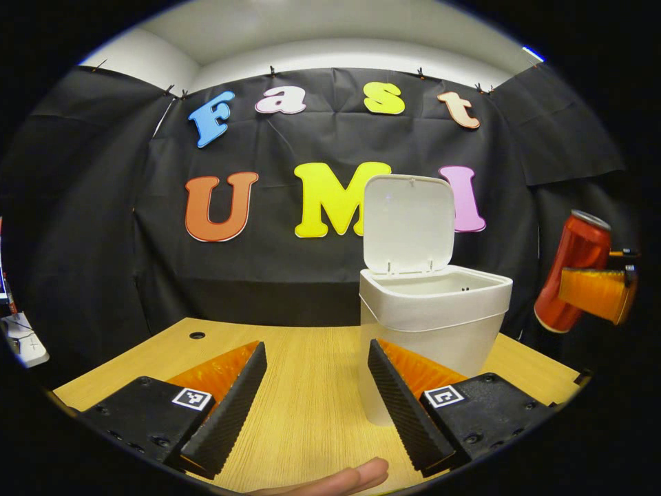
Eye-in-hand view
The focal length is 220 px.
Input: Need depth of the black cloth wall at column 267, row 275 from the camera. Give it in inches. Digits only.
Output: 25.1
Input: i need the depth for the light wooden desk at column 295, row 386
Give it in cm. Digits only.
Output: 34.9
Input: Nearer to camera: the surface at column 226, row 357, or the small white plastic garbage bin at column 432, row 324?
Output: surface at column 226, row 357
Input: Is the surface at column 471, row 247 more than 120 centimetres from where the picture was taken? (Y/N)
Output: N
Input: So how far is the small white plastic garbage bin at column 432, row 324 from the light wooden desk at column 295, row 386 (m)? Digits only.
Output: 0.325
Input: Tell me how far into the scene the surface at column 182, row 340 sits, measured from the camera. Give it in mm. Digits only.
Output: 459
